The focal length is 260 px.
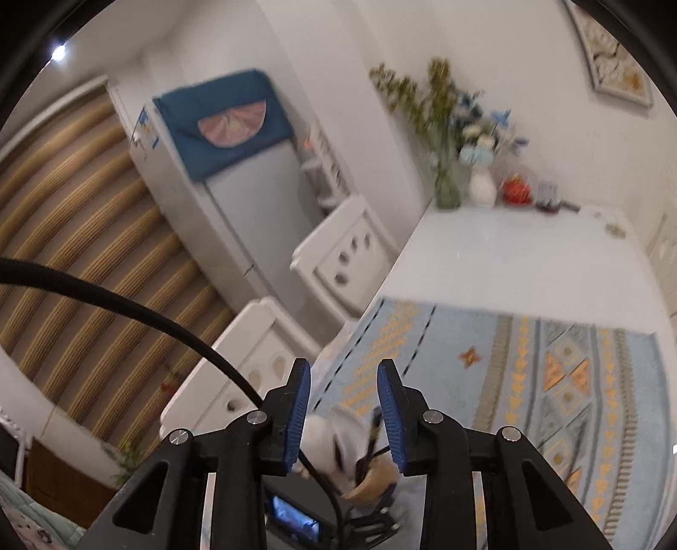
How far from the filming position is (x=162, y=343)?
1158 millimetres

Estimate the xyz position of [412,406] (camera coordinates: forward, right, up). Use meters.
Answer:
(0.081, 0.026, -0.046)

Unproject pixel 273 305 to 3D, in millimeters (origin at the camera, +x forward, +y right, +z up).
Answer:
(491, -124, -58)

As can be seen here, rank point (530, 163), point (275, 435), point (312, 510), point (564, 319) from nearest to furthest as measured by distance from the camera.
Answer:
point (275, 435)
point (312, 510)
point (564, 319)
point (530, 163)

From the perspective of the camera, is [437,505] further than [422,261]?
No

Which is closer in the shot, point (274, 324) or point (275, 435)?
point (275, 435)

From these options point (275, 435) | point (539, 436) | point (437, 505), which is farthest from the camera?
point (539, 436)

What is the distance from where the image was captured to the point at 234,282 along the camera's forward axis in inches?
41.77

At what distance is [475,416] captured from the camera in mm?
293

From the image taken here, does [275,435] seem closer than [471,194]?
Yes

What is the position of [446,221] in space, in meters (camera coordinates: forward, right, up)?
(0.749, 0.328, 0.169)

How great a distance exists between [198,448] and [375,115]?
0.793 meters

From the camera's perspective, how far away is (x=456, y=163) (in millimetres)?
721

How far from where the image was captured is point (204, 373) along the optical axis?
0.375m

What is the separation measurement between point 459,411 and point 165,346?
1.426 metres

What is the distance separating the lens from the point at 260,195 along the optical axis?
938 mm

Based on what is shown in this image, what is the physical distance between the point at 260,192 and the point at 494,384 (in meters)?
0.940

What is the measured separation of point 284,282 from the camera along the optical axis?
105.9cm

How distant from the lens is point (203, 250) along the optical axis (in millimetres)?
1023

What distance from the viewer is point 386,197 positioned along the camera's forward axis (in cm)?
82.5

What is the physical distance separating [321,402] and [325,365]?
0.261 ft

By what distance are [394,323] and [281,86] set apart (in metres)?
1.019

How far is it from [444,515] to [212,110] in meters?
1.037
